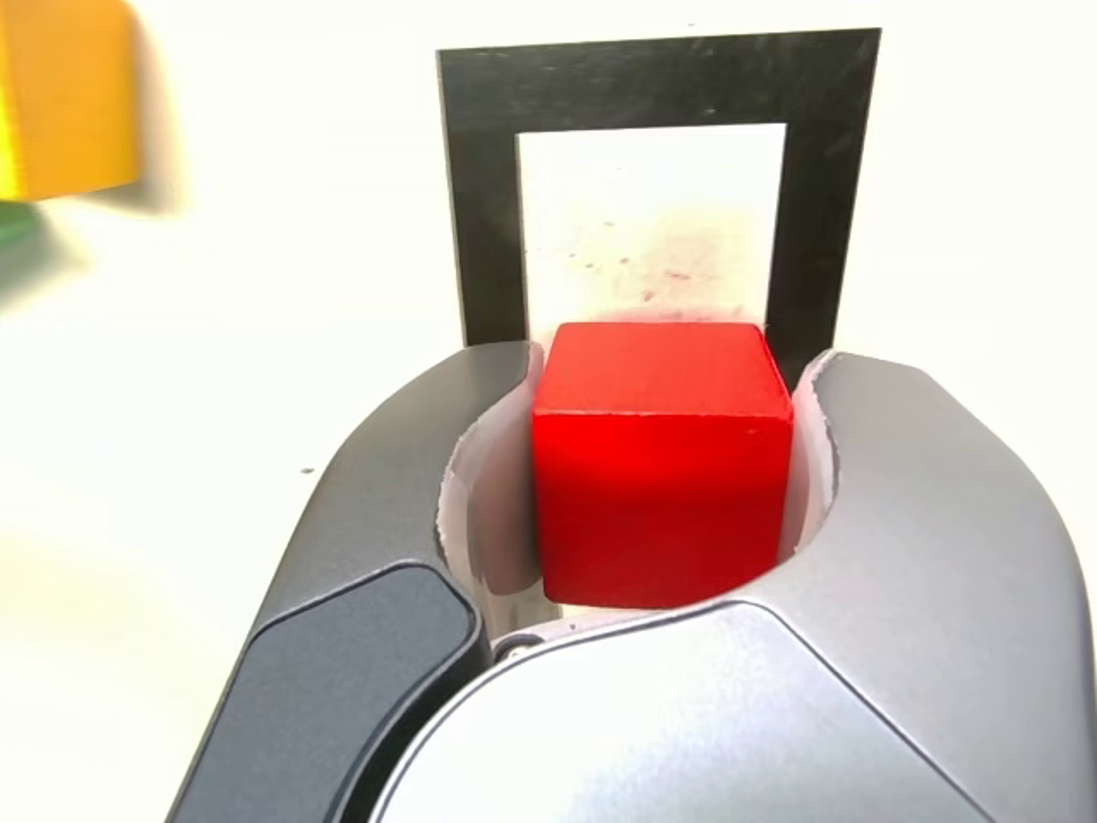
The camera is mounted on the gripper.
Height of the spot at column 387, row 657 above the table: 12.3 centimeters
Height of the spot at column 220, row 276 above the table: 0.0 centimeters
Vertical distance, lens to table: 16.9 centimeters
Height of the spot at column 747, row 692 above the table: 13.0 centimeters
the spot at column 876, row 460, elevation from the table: 9.8 centimeters
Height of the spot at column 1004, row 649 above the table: 12.5 centimeters
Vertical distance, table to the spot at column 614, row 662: 12.7 centimeters
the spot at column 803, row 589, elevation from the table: 11.9 centimeters
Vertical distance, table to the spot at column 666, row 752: 13.5 centimeters
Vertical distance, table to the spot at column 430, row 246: 0.0 centimeters
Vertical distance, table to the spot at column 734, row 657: 12.6 centimeters
